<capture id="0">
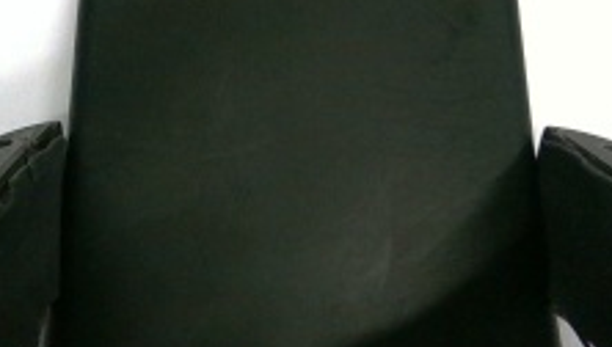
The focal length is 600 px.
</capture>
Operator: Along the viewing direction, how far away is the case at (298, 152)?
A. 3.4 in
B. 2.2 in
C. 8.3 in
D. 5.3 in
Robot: A
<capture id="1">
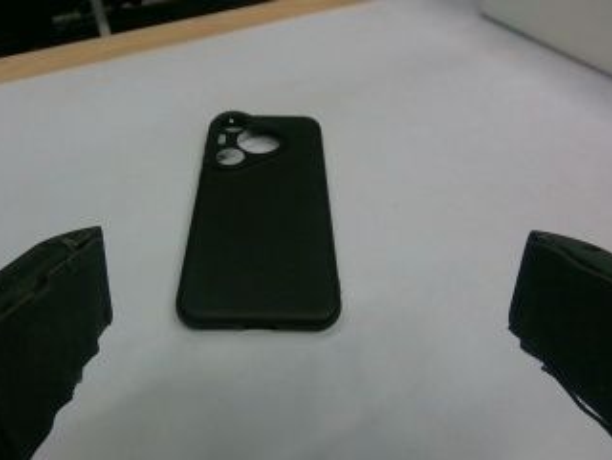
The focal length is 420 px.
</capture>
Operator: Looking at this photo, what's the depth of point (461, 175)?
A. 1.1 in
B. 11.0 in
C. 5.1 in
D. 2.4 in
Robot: B
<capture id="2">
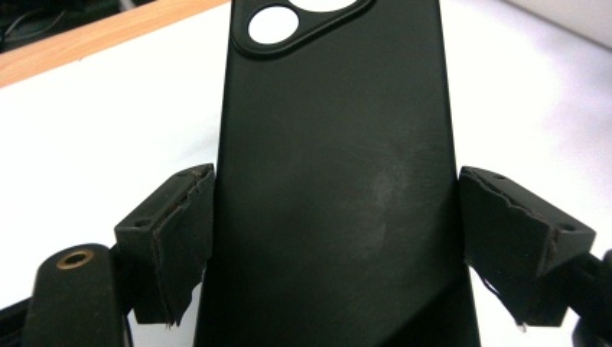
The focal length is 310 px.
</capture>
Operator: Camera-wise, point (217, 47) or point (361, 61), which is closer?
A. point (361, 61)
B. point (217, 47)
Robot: A
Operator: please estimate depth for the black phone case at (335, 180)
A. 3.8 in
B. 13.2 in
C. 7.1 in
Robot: A
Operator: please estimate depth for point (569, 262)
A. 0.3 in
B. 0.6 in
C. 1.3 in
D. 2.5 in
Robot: D
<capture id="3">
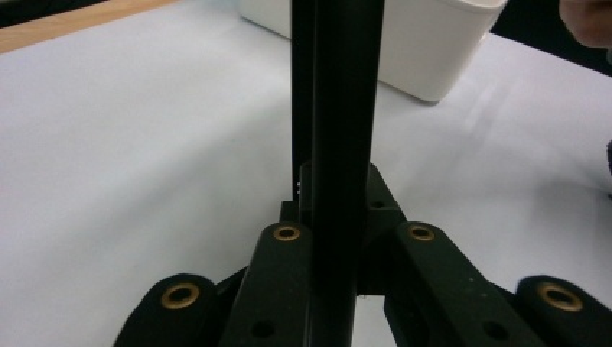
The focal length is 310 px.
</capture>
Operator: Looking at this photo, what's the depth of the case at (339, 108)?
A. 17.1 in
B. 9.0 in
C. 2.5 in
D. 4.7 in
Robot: C
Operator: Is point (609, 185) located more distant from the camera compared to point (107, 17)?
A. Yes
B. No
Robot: B
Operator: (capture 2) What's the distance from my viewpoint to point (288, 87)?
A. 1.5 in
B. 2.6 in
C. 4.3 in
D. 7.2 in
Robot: C
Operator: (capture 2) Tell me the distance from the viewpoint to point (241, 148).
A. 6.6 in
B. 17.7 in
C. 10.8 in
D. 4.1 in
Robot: D
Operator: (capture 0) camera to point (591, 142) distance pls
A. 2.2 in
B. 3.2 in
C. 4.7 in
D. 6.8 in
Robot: B
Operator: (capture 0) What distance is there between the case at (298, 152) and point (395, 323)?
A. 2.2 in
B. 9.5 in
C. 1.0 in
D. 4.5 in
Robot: C
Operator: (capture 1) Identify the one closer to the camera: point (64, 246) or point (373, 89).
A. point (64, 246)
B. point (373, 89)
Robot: A
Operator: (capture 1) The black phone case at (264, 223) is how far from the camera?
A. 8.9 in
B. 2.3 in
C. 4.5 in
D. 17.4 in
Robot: A
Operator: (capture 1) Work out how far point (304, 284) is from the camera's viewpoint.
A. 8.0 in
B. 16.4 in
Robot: A
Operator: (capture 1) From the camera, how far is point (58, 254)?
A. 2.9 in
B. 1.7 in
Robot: A
